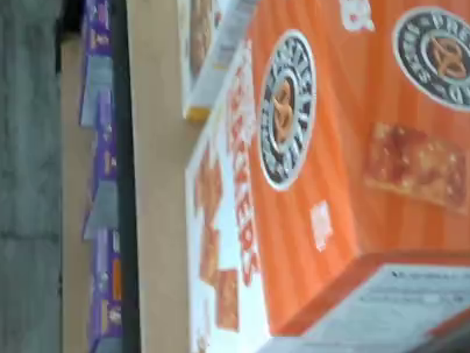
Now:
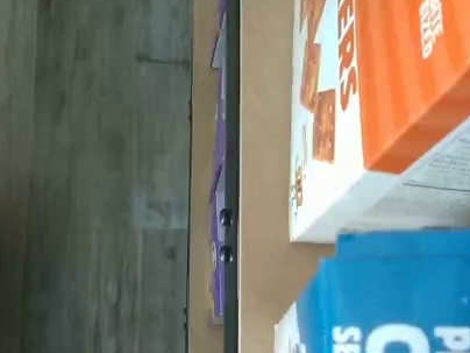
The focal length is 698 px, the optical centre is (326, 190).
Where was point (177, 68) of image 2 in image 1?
[45, 241]
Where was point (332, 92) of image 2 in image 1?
[234, 271]
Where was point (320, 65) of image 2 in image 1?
[220, 248]
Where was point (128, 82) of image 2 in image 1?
out of view
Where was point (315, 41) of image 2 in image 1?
[214, 227]
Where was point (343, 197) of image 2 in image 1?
out of view
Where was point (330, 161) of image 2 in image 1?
[235, 330]
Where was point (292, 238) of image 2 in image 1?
out of view
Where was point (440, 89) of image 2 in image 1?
[333, 274]
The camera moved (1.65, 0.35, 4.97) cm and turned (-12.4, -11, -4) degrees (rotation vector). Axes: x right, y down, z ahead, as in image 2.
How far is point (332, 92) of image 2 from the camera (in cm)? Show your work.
In image 1: (234, 271)
Lens distortion: small
Corrected for the turn = (234, 271) rotated by (12.4, 11, 4) degrees = (369, 117)
Disparity in x = 369 - 332 = 37 px
Pixels from centre = 369 - 326 = 43 px
Depth = (focal length * move right - pixels from centre * move ahead) / disparity = (698 * 1.65 - 43 * 4.97) / 37 = (1151.7 - 213.71) / 37 = 937.99 / 37 = 25.4 cm
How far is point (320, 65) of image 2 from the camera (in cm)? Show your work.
In image 1: (220, 248)
Lens distortion: small
Corrected for the turn = (220, 248) rotated by (12.4, 11, 4) degrees = (357, 93)
Disparity in x = 357 - 320 = 37 px
Pixels from centre = 357 - 326 = 31 px
Depth = (focal length * move right - pixels from centre * move ahead) / disparity = (698 * 1.65 - 31 * 4.97) / 37 = (1151.7 - 154.07) / 37 = 997.63 / 37 = 27.0 cm
